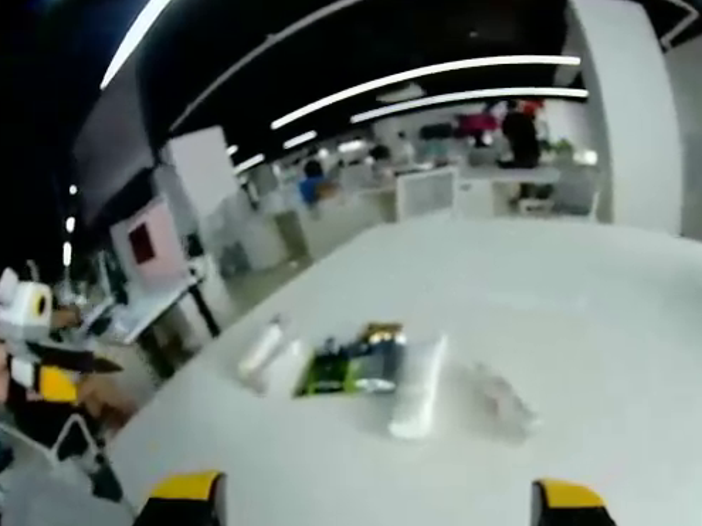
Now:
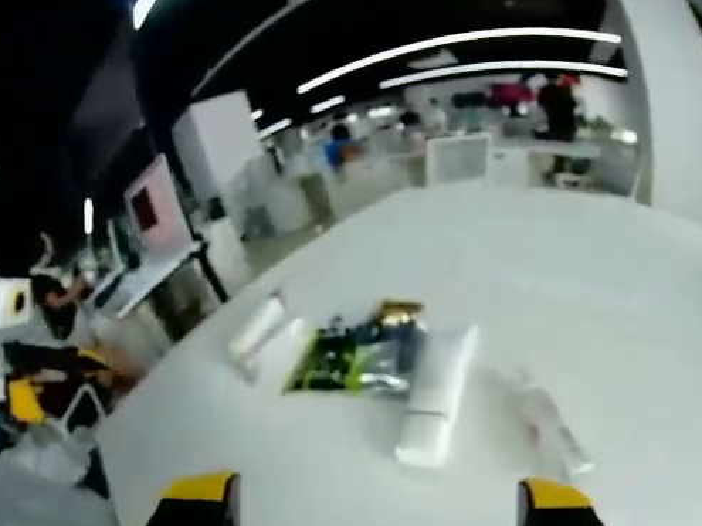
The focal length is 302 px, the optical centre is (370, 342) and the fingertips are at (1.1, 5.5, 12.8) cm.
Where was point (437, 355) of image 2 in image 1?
[415, 361]
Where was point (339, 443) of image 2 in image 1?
[339, 436]
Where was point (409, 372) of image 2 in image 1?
[393, 375]
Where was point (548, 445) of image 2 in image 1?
[505, 414]
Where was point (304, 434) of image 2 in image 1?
[313, 428]
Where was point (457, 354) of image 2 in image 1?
[432, 358]
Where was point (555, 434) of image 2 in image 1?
[511, 405]
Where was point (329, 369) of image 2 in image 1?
[328, 378]
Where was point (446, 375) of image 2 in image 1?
[423, 375]
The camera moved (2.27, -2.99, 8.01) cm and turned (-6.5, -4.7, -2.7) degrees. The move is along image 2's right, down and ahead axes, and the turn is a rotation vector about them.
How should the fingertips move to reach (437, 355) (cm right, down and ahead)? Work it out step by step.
Match in image 1: (415, 361)
Lens distortion: small
Without the rotation = (415, 361) rotated by (6.5, 4.7, 2.7) degrees = (440, 329)
Parallax in y = 329 - 355 = -26 px
Pixels from centre = 329 - 342 = -13 px
Depth = (focal length · move down - pixels from centre · move ahead) / parallax = (302 · (-2.99) - (-13) · 8.01) / (-26) = (-902.98 - (-104.13)) / (-26) = -798.85 / (-26) = 30.7 cm
Right of the camera = (x - centre x) · depth / focal length = (437 - 370) · 30.7 / 302 = 6.8 cm
Down from the camera = (y - centre y) · depth / focal length = (355 - 342) · 30.7 / 302 = 1.3 cm
From the fingertips = (right, down, depth) - fingertips = (6.8, 1.3, 30.7) - (1.1, 5.5, 12.8) = (5.7, -4.2, 17.9) cm
Between the fingers? no
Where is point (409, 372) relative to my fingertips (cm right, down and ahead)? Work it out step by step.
Match in image 1: (393, 375)
Lens distortion: small
Without the rotation = (393, 375) rotated by (6.5, 4.7, 2.7) degrees = (417, 342)
Parallax in y = 342 - 372 = -30 px
Pixels from centre = 342 - 342 = 0 px
Depth = (focal length · move down - pixels from centre · move ahead) / parallax = (302 · (-2.99) - 0 · 8.01) / (-30) = (-902.98 - 0) / (-30) = -902.98 / (-30) = 30.1 cm
Right of the camera = (x - centre x) · depth / focal length = (409 - 370) · 30.1 / 302 = 3.9 cm
Down from the camera = (y - centre y) · depth / focal length = (372 - 342) · 30.1 / 302 = 3.0 cm
From the fingertips = (right, down, depth) - fingertips = (3.9, 3.0, 30.1) - (1.1, 5.5, 12.8) = (2.8, -2.5, 17.3) cm
Between the fingers? no
